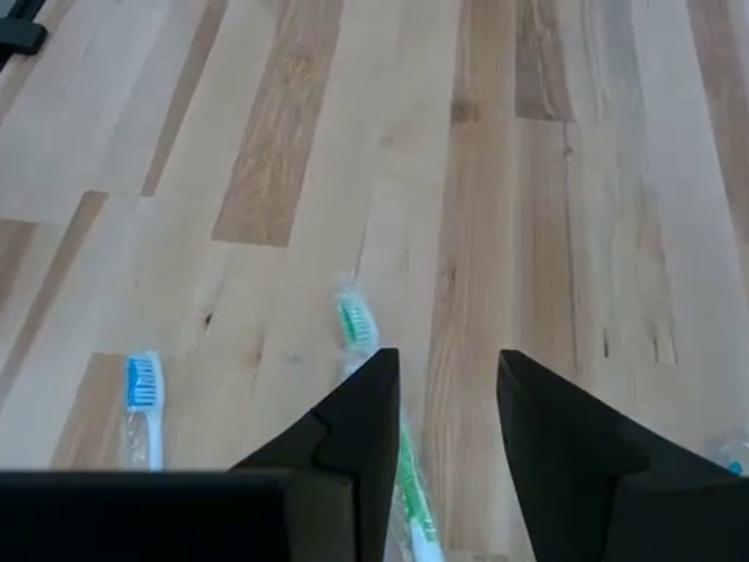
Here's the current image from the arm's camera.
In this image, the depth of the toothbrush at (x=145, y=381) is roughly 0.245 m.
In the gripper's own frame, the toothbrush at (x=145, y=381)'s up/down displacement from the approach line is 0.076 m down.
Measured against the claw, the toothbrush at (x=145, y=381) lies left.
